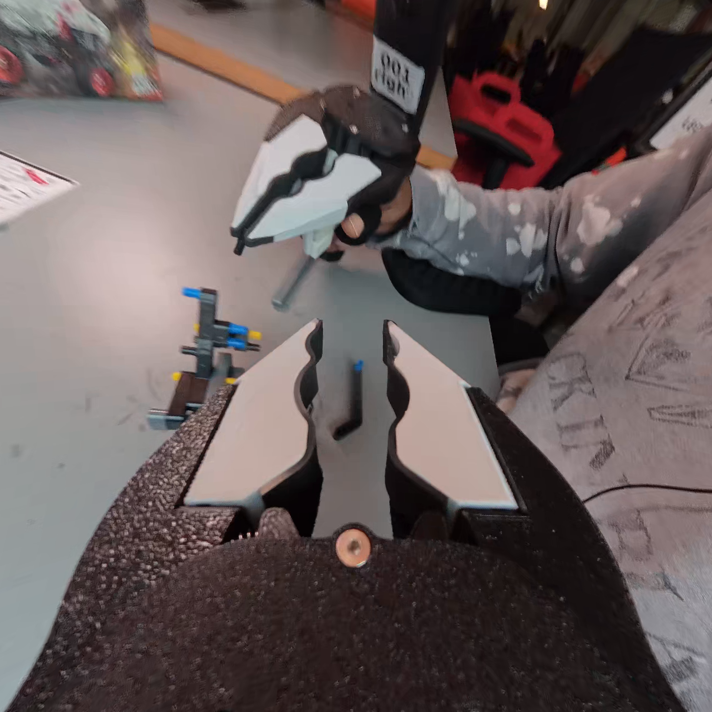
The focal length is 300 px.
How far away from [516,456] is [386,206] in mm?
232

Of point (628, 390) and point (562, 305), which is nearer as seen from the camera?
point (628, 390)

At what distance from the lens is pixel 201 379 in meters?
0.169

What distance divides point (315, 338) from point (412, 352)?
0.134 feet

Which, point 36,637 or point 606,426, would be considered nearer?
point 36,637

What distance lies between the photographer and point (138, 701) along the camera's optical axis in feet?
0.121

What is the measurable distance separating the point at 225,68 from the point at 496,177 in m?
0.672

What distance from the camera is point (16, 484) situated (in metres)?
0.149

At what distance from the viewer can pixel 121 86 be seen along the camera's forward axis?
381 mm

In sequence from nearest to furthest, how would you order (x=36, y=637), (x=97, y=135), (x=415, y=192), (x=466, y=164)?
(x=36, y=637), (x=415, y=192), (x=97, y=135), (x=466, y=164)

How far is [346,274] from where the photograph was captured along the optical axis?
0.326 m

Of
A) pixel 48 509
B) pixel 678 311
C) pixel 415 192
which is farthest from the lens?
pixel 415 192

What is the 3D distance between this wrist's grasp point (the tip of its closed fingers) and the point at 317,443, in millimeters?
97

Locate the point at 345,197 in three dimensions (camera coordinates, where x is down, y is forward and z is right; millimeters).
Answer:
(-96, 181, -7)

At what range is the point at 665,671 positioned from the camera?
132 millimetres

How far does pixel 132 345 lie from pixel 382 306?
21.6cm

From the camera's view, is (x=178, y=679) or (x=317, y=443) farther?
(x=317, y=443)

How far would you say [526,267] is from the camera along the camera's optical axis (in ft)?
1.138

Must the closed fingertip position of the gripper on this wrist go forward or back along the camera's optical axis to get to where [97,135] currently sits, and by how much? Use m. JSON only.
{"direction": "forward", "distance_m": 0.182}

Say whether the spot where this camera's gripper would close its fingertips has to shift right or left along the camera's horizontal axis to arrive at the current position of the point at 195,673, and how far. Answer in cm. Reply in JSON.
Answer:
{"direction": "left", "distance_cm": 2.1}

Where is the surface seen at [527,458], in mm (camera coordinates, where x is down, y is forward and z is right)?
(25, 72, 41)

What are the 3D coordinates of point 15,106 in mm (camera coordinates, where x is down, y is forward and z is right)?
(-267, 320, -365)

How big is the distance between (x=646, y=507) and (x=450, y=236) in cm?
26.3

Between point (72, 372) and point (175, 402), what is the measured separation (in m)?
0.089

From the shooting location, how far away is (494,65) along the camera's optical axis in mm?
3068

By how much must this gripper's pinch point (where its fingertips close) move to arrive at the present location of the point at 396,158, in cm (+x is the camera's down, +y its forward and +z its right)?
(-12.3, 5.5, 2.8)

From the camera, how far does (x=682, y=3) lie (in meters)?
3.699
